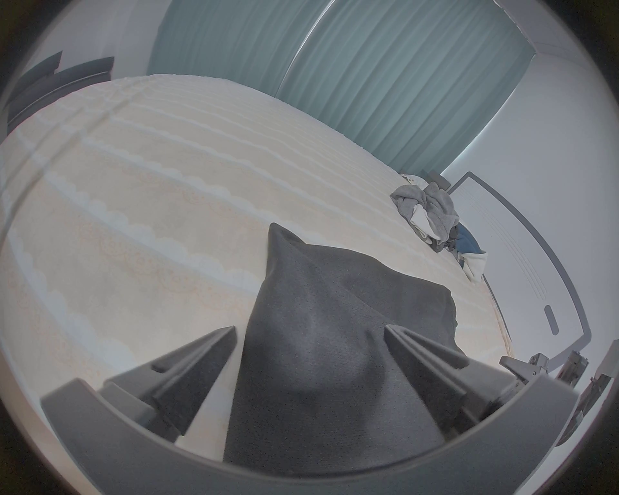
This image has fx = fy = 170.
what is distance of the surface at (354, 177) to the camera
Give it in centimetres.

~40.5 centimeters.

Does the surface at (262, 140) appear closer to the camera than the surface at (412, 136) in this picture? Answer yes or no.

Yes.

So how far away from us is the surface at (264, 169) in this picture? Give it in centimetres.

~21.5 centimeters.

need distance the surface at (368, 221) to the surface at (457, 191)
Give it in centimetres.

~147.2 centimeters.

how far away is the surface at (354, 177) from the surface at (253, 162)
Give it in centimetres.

~27.9 centimeters.

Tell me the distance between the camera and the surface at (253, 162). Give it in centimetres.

~21.6 centimeters.

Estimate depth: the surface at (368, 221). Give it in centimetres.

~27.7 centimeters.

